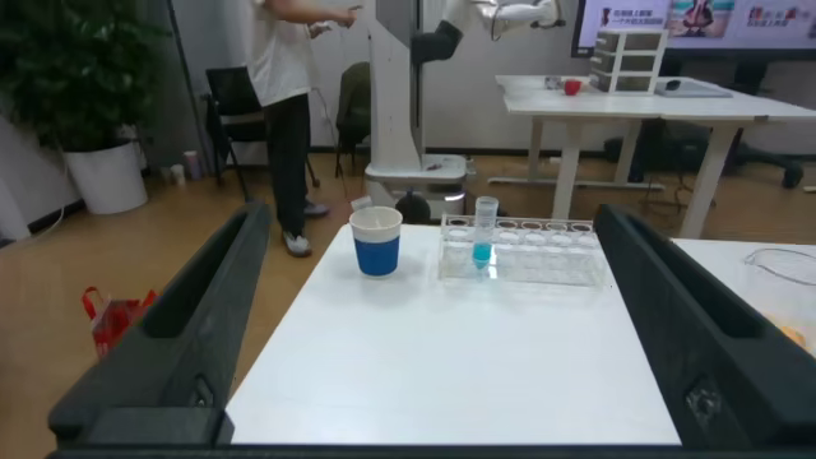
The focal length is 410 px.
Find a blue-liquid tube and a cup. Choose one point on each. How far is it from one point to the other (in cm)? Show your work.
Blue-liquid tube: at (486, 203), depth ≈ 57.3 cm
Cup: at (375, 222), depth ≈ 62.7 cm
Difference in the image plane ≈ 15.9 cm
Depth difference = 62.7 - 57.3 = 5.4 cm
Straight-line distance = √(difference in the image plane² + depth difference²) = √(15.9² + 5.4²) = 16.8 cm
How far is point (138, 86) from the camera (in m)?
2.420
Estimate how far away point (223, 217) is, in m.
2.525
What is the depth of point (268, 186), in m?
2.954
